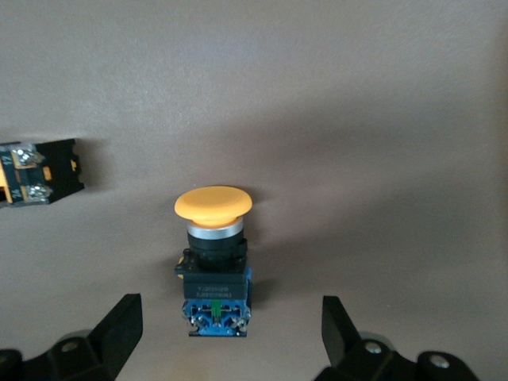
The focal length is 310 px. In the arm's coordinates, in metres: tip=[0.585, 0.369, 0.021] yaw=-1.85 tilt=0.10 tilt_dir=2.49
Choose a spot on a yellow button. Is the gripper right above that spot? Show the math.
Yellow button: pixel (213, 258)
Going straight down, the gripper lands at: (235, 303)
Offset right in the picture ≈ -0.010 m
Offset up in the picture ≈ 0.027 m
Picture right, in the arm's axes = (cos(yaw), sin(yaw)) = (cos(-1.85), sin(-1.85)) = (-0.276, -0.961)
Picture up, in the arm's axes = (-sin(yaw), cos(yaw)) = (0.961, -0.276)
Move = offset right × picture right + offset up × picture up = -0.010 × (-0.276, -0.961) + 0.027 × (0.961, -0.276) = (0.029, 0.002) m
Goal = tip + move = (0.585, 0.369) + (0.029, 0.002) = (0.614, 0.371) m
Length of the move = √(0.029² + 0.002²) = 0.029 m
Lined up (within 0.02 m)? 0.029 ≥ 0.02, so no
